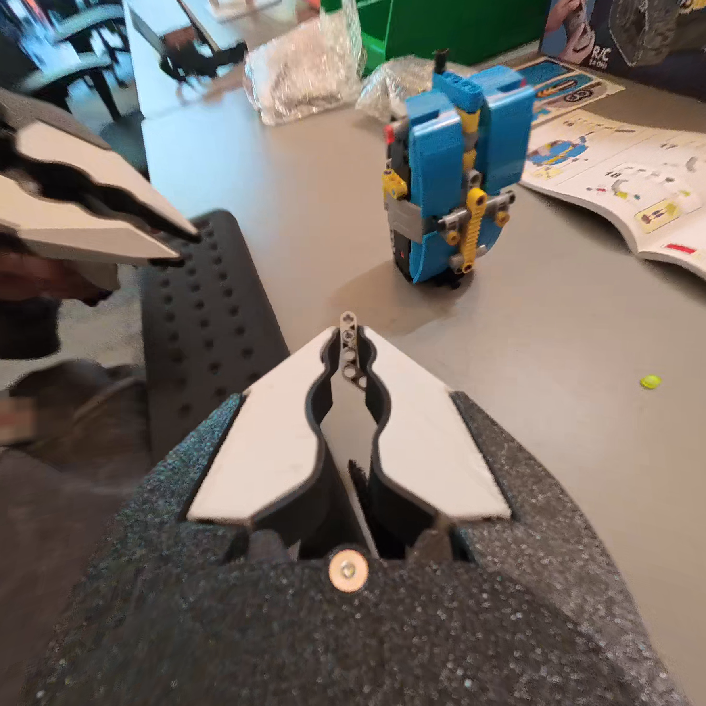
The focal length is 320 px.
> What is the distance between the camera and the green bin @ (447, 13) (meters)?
Roughly 0.395 meters
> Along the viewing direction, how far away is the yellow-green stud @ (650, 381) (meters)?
Roughly 0.187 meters
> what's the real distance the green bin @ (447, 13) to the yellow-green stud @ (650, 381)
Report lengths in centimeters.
Roughly 46.6 centimeters
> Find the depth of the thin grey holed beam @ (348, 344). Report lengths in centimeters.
Roughly 14.1 centimeters
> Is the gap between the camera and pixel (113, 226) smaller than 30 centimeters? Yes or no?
Yes
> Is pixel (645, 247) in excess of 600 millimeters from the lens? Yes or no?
No
